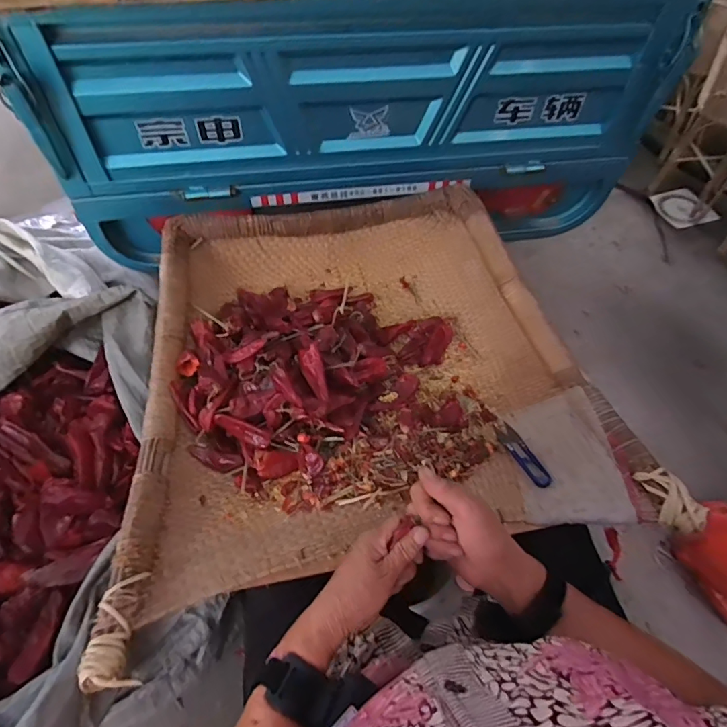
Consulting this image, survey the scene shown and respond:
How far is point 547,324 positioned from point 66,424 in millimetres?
723

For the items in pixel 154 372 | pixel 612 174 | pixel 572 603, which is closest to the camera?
pixel 572 603

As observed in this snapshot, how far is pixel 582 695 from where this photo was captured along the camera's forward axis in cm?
28.8

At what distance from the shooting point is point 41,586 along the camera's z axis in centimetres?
55.1

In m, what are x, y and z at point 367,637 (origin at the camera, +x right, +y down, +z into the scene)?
(0.004, 0.288, 0.502)

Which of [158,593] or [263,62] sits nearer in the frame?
[158,593]

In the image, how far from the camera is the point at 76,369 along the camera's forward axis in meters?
0.736

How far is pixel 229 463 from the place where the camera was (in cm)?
63.4

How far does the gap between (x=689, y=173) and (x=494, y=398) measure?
1.933 meters

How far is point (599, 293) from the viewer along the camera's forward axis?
5.326 feet

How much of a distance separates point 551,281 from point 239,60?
4.036ft

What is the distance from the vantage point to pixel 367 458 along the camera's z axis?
64.7 centimetres

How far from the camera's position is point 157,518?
56.8cm

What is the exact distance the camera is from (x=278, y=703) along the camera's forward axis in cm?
36.9

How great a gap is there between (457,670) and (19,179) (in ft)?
7.490

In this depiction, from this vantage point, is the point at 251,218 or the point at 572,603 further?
the point at 251,218

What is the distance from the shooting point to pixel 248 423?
64.3 centimetres

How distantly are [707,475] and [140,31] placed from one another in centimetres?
160.5

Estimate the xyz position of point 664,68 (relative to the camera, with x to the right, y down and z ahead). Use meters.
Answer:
(0.523, -0.511, 0.829)

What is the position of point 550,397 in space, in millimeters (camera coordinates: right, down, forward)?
(276, 50, 703)

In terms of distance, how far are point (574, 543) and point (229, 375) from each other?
1.657ft

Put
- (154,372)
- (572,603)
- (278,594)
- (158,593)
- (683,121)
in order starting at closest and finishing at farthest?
(572,603) < (158,593) < (278,594) < (154,372) < (683,121)

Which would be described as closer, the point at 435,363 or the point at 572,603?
the point at 572,603
